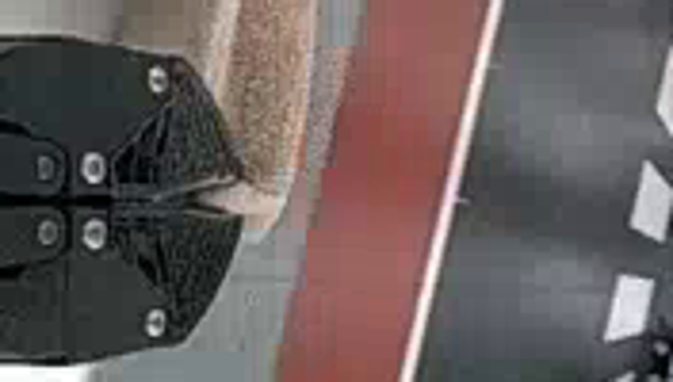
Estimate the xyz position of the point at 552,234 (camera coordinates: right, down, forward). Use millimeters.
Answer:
(1166, 237, 4355)

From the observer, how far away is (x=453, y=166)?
304.4 centimetres

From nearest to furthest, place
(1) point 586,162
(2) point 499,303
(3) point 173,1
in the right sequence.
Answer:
(3) point 173,1 → (2) point 499,303 → (1) point 586,162

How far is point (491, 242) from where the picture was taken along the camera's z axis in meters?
3.584

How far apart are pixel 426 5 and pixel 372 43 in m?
0.326

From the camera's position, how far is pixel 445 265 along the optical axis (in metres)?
3.173

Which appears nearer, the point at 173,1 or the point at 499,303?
the point at 173,1

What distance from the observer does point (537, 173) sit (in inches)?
154.18

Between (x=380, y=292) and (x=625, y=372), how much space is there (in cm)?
540.3

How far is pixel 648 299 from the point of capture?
7.678m

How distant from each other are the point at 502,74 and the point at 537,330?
177.3cm

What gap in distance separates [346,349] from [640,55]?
3.645 metres

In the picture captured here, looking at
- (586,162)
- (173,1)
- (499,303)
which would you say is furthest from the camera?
(586,162)

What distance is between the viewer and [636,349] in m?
7.646

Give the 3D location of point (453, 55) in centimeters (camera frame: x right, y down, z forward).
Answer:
(40.7, -46.7, 284.3)

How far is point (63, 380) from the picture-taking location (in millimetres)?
511

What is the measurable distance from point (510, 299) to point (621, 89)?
6.266ft

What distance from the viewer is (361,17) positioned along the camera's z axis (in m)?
2.295

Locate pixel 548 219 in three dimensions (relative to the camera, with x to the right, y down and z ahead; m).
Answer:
(1.117, 0.151, 4.252)

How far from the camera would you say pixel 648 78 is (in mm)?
5737

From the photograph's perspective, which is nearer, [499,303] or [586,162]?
[499,303]

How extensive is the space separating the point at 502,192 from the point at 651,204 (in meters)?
3.826
